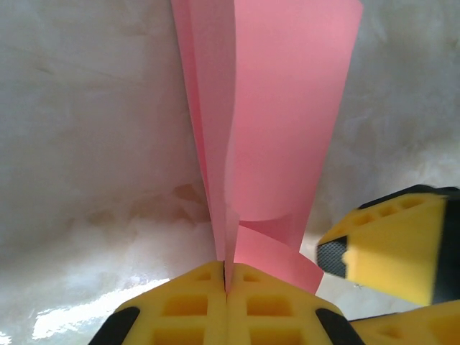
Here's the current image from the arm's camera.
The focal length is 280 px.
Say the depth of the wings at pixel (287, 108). 15.0 centimetres.
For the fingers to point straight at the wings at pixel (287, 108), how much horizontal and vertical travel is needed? Right by 3.2 centimetres and up by 3.8 centimetres.
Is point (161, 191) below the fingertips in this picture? No.
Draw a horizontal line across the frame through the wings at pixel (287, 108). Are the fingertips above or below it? Below.
